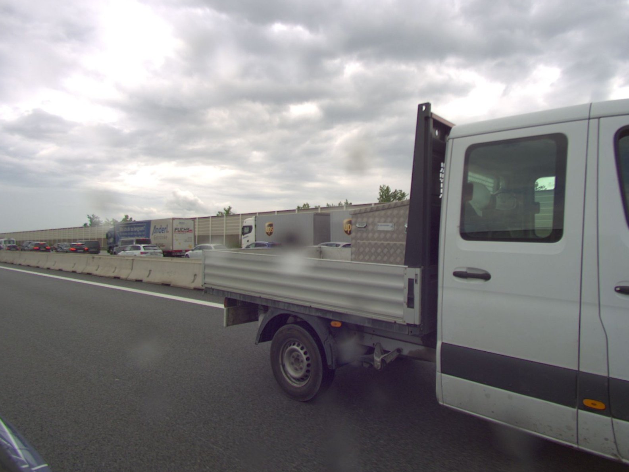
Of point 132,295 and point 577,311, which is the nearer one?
point 577,311

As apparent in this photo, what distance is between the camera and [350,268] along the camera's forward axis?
3.25 m

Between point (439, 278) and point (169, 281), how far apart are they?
1183 centimetres

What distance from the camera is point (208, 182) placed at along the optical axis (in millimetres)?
4442

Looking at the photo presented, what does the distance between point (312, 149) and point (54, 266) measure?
2300 centimetres

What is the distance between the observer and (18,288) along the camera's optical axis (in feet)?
44.9

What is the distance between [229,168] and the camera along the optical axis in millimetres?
4572

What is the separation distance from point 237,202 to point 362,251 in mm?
1757

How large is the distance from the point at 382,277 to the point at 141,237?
45939 millimetres

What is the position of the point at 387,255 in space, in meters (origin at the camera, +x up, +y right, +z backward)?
(-0.14, 0.56, -3.01)

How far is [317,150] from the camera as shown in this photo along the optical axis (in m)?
3.48

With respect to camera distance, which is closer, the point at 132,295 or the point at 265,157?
the point at 265,157

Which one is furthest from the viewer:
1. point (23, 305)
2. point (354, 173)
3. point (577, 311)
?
point (23, 305)

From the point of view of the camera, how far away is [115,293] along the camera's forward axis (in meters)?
11.7

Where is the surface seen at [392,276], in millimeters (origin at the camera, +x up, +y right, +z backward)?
(-296, 586, -2952)

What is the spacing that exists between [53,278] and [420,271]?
62.4 ft

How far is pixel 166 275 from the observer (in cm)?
1341

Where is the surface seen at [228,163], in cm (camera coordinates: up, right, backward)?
(79, -96, -447)

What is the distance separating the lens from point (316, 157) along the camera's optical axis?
3690 mm

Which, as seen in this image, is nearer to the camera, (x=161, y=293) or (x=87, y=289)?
(x=161, y=293)

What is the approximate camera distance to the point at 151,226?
141ft

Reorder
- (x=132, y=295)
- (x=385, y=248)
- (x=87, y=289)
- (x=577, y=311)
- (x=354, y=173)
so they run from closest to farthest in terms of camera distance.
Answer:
(x=577, y=311)
(x=385, y=248)
(x=354, y=173)
(x=132, y=295)
(x=87, y=289)

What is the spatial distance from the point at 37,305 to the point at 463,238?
35.1 ft
